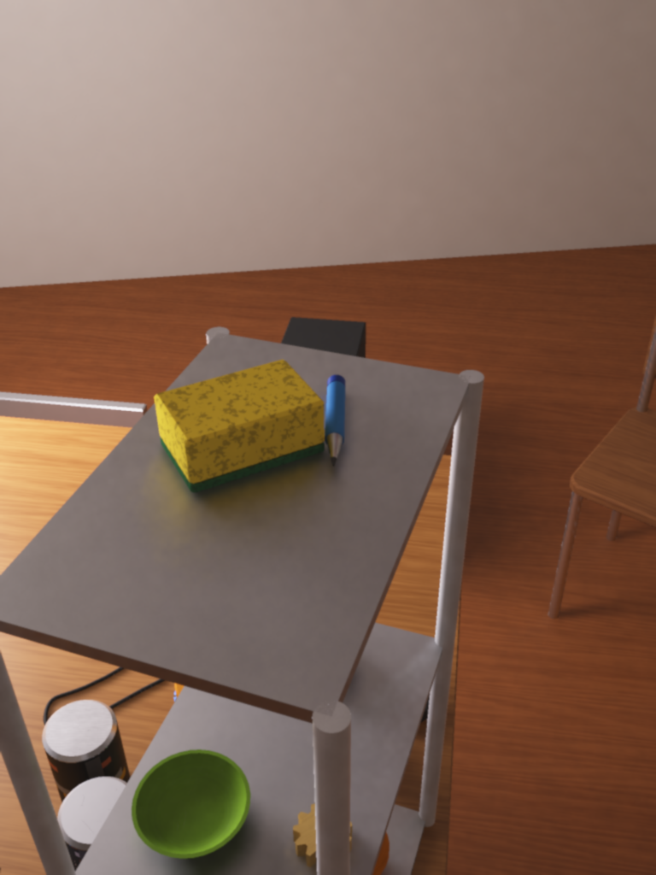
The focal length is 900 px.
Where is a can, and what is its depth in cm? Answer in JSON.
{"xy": [84, 745], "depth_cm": 89.0}
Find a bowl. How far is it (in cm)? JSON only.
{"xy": [190, 803], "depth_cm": 65.0}
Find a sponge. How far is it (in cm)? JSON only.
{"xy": [240, 424], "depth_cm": 50.9}
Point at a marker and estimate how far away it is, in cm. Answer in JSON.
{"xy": [335, 415], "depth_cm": 55.9}
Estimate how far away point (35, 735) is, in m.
1.03
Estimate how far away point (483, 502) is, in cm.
278.7
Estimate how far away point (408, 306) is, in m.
3.83
